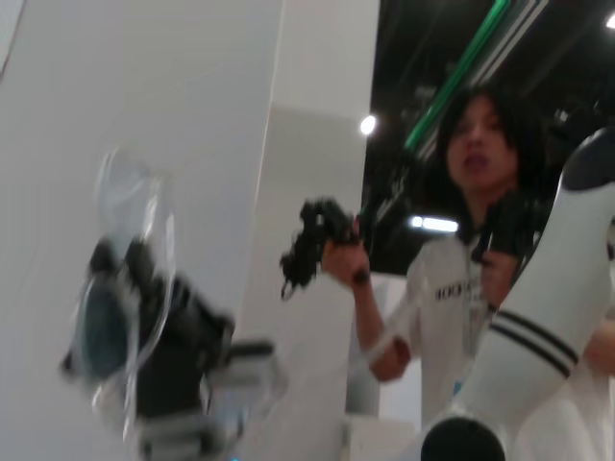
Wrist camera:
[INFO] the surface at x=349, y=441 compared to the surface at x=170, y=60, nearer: The surface at x=170, y=60.
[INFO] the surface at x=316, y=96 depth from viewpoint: 8 ft.
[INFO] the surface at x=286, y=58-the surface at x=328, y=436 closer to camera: The surface at x=328, y=436.
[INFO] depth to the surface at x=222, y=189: 3 ft.
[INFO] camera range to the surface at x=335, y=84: 8 ft.
